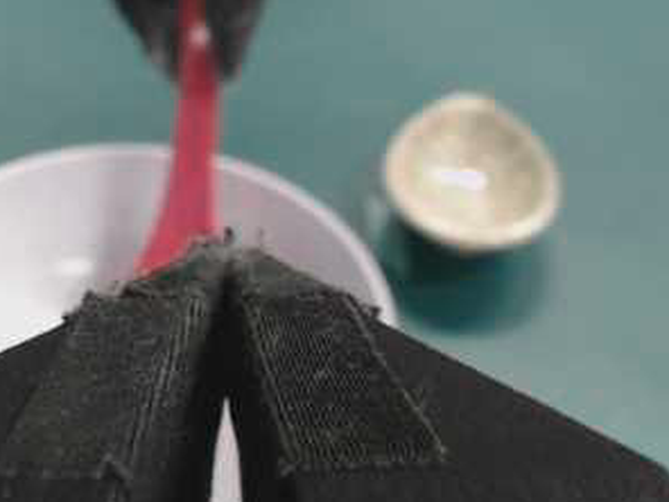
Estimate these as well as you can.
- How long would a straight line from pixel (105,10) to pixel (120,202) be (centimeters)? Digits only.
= 15.8
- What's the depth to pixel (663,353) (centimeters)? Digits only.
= 47.8
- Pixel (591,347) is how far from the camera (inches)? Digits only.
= 18.7
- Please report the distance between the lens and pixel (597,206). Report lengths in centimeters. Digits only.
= 53.0
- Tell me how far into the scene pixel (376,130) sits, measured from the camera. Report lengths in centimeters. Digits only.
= 54.7
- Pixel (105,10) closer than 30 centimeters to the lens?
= No
